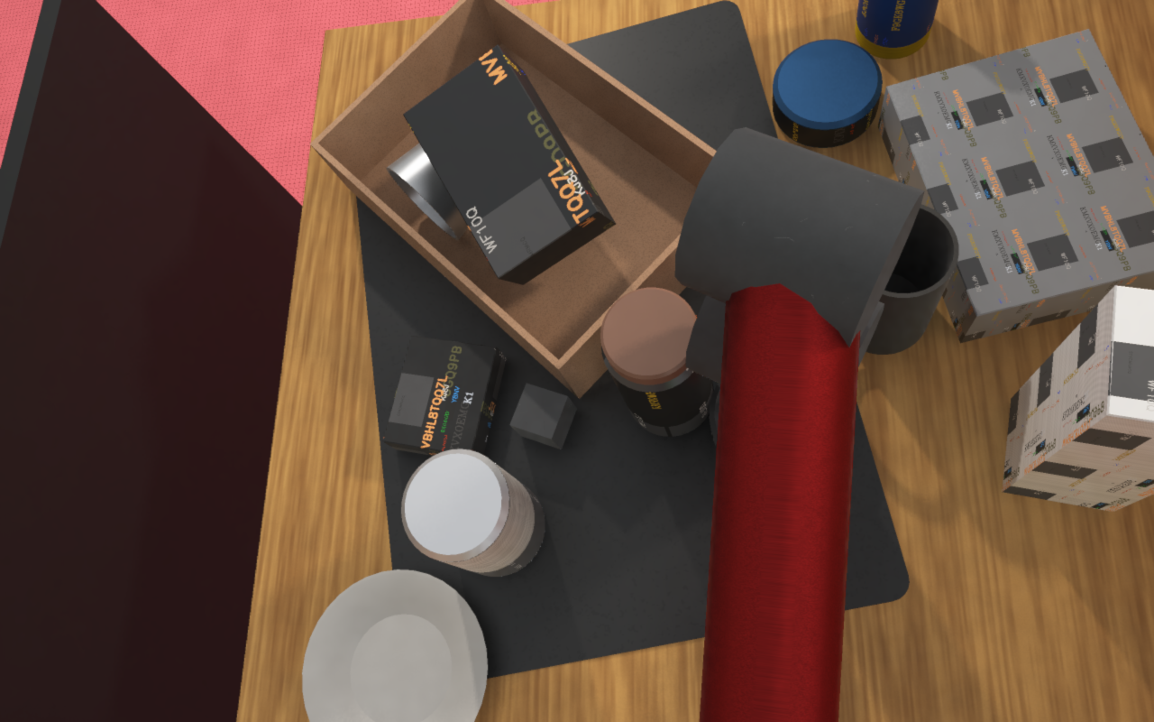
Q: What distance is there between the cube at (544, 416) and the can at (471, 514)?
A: 0.117 m
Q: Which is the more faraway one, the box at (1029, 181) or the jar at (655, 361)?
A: the box
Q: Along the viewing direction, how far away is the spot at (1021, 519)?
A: 0.612 m
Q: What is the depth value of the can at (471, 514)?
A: 0.574 m
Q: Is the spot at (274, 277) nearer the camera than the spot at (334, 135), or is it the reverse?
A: the spot at (334, 135)
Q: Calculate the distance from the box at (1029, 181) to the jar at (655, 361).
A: 0.310 m
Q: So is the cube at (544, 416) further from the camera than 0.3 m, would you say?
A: yes
